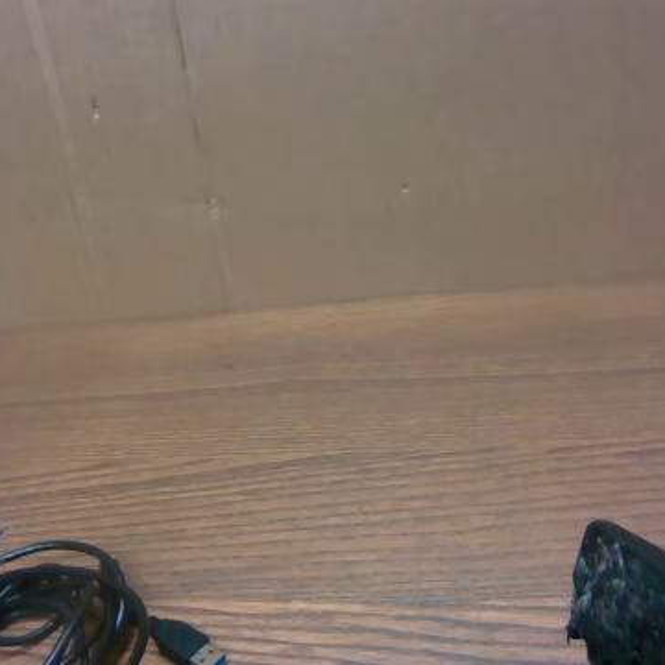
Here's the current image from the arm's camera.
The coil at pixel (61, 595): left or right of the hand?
I'm going with left.
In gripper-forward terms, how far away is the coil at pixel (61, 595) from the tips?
Still 15.5 cm.
